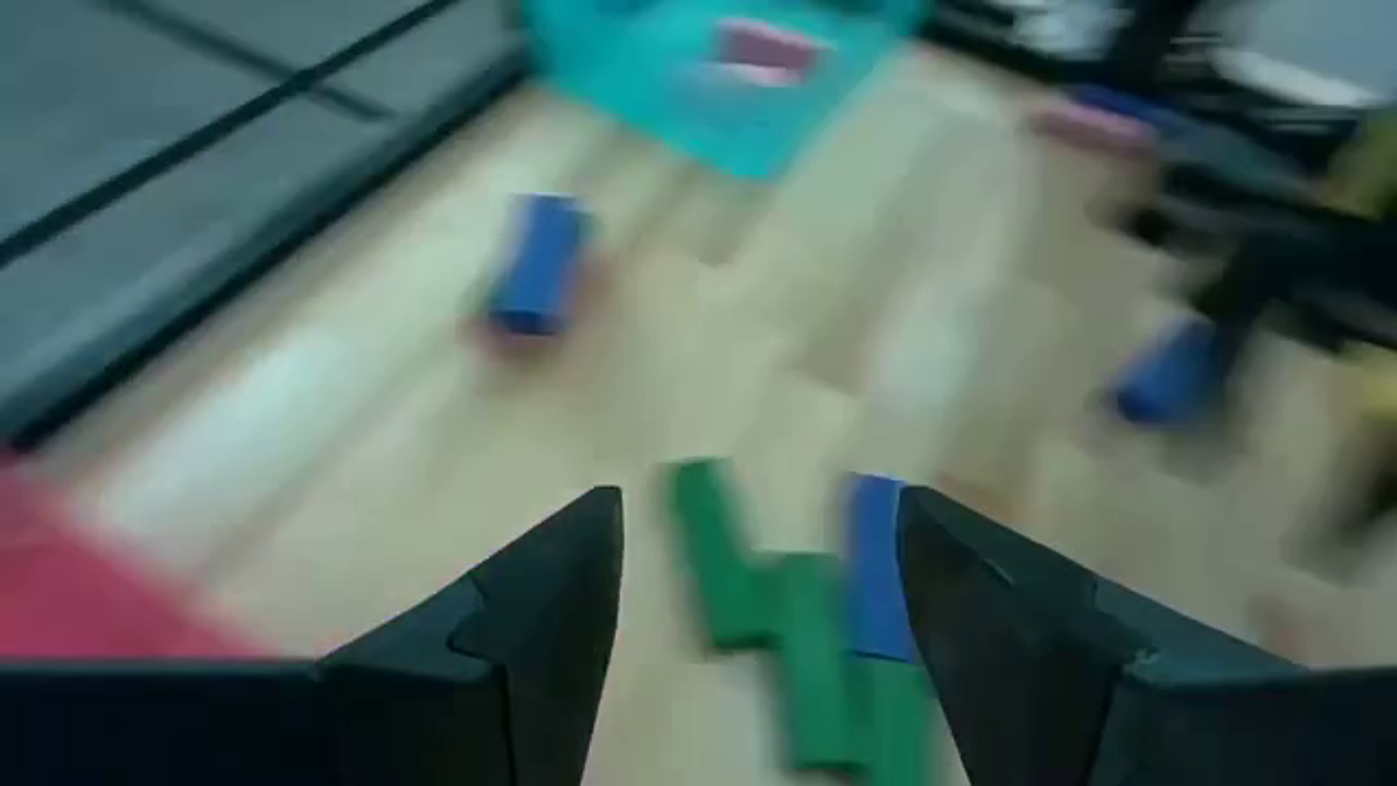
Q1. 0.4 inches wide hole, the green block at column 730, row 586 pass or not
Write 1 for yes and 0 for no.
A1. 0

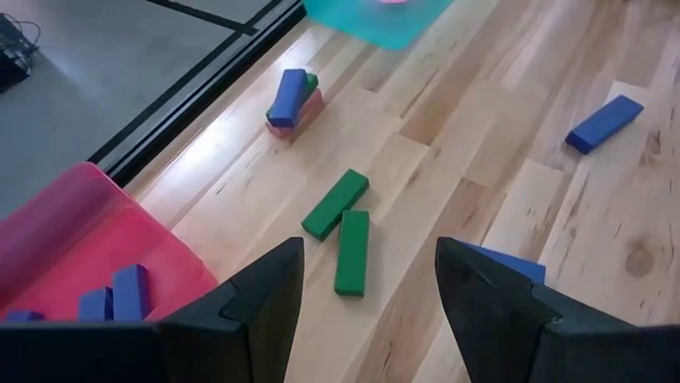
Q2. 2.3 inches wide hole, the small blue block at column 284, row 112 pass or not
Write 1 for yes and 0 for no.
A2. 1

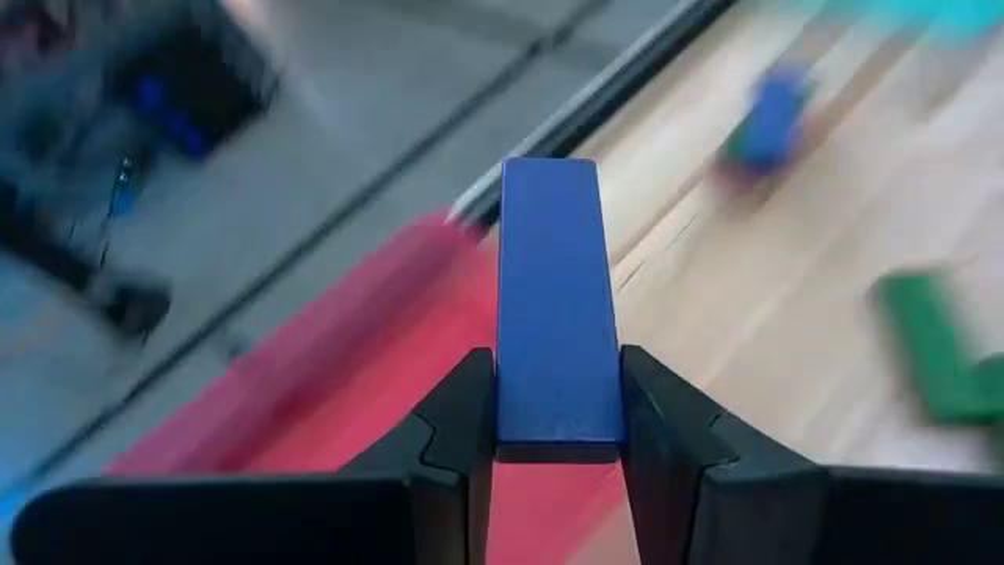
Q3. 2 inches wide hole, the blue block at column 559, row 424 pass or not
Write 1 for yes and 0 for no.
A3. 1

